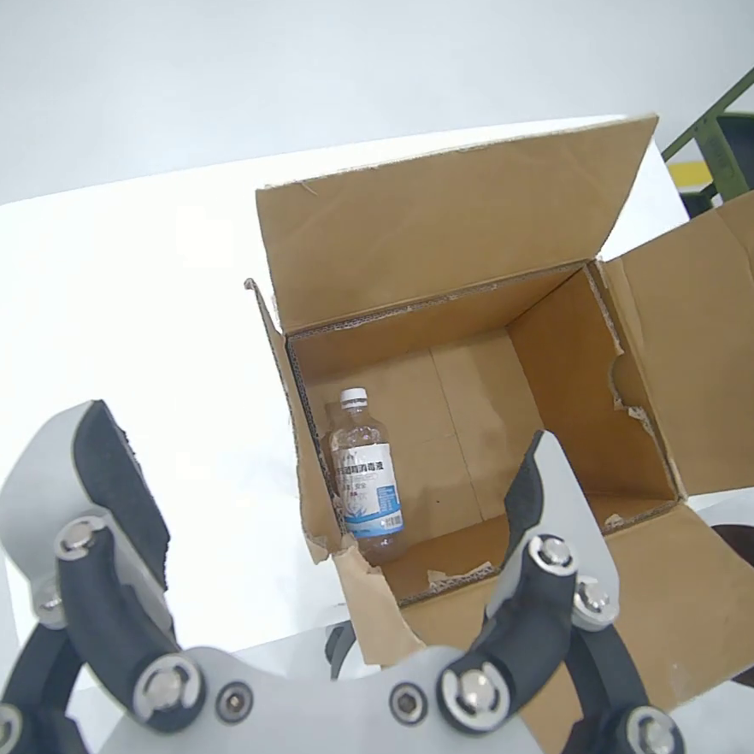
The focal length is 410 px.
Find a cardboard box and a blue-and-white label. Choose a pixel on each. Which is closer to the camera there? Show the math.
Cardboard box: at (448, 284), depth ≈ 35.1 cm
Blue-and-white label: at (364, 468), depth ≈ 41.7 cm
Depths: 35.1 < 41.7
Closer to the camera: cardboard box
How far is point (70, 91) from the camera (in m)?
1.23
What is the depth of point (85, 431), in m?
0.10
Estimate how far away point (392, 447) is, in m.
0.49
